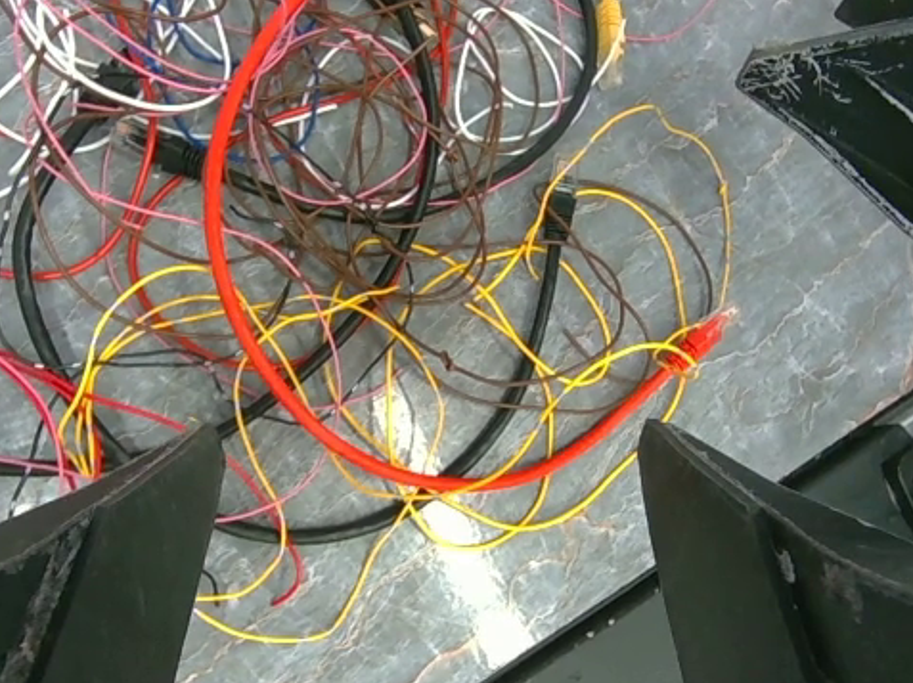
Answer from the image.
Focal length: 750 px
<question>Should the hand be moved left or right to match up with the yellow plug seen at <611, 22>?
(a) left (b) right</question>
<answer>(b) right</answer>
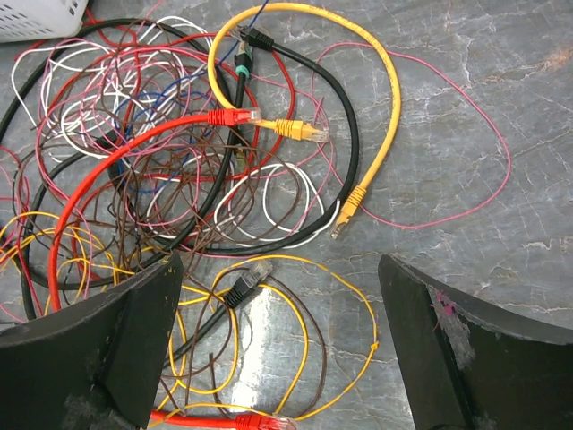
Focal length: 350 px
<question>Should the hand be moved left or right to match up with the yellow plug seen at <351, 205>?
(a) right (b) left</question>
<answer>(a) right</answer>
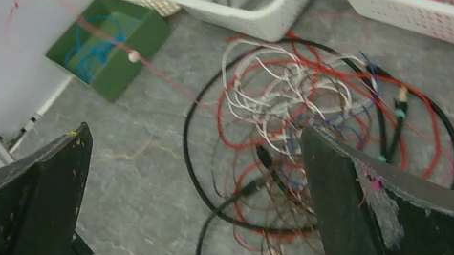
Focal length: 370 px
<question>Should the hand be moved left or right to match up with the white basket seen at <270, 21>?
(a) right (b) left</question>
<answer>(a) right</answer>
